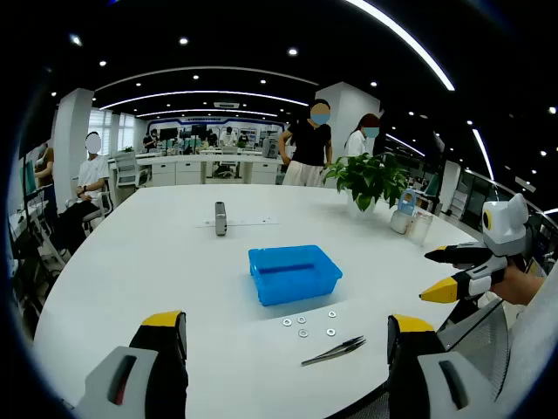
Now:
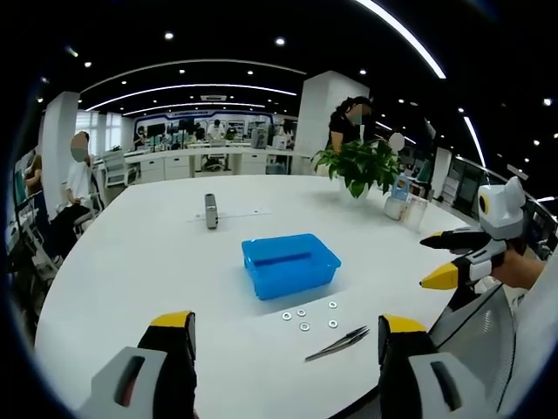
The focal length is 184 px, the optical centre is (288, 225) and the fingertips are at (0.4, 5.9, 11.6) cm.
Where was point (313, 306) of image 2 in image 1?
[313, 315]
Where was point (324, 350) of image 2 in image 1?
[320, 356]
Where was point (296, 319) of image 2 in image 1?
[295, 326]
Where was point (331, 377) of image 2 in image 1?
[325, 382]
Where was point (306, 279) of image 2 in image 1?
[308, 288]
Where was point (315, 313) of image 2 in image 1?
[314, 321]
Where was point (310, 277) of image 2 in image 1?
[312, 286]
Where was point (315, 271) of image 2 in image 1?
[317, 281]
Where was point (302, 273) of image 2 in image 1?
[305, 282]
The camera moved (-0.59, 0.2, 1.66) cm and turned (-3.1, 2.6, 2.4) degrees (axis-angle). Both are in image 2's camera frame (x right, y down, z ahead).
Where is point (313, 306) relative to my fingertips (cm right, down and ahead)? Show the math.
In image 1: (313, 315)
Lens distortion: small
Without the rotation = (313, 315) rotated by (3.1, -2.6, -2.4) degrees = (307, 302)
Disparity in x = 307 - 313 = -6 px, too small to triangulate
Estimated depth ≈ 30.0 cm
Right of the camera ≈ 4.3 cm
Down from the camera ≈ 14.3 cm
From the fingertips = (right, down, depth) - fingertips = (4.3, 14.3, 30.0) - (0.4, 5.9, 11.6) = (3.9, 8.4, 18.4) cm
Between the fingers? no
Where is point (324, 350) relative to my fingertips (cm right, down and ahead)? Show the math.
In image 1: (320, 356)
Lens distortion: too large to triangulate
Estimated depth ≈ 22.2 cm
Right of the camera ≈ 5.2 cm
Down from the camera ≈ 18.3 cm
From the fingertips = (right, down, depth) - fingertips = (5.2, 18.3, 22.2) - (0.4, 5.9, 11.6) = (4.8, 12.4, 10.6) cm
Between the fingers? no
